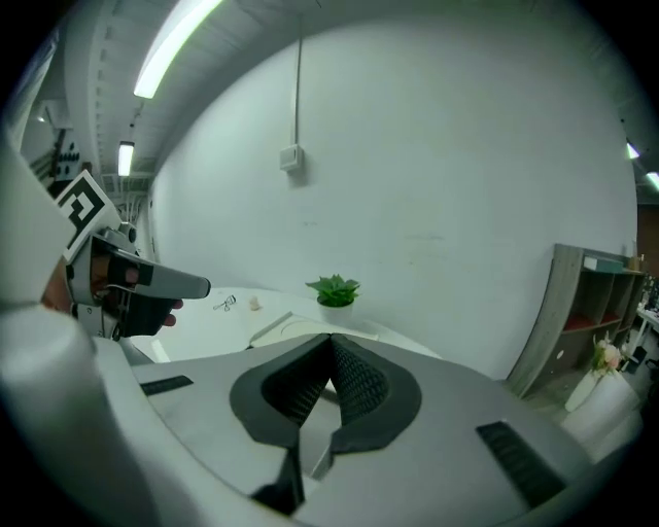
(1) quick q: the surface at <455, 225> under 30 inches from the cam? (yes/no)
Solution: Yes
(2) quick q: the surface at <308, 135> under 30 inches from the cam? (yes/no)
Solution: Yes
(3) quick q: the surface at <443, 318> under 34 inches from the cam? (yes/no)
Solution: Yes
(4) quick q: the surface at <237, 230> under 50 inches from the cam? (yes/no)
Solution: Yes
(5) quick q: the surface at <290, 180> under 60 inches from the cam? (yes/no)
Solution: Yes
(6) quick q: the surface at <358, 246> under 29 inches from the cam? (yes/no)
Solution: Yes
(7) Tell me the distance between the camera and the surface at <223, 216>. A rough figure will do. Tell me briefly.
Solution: 32 inches, roughly.
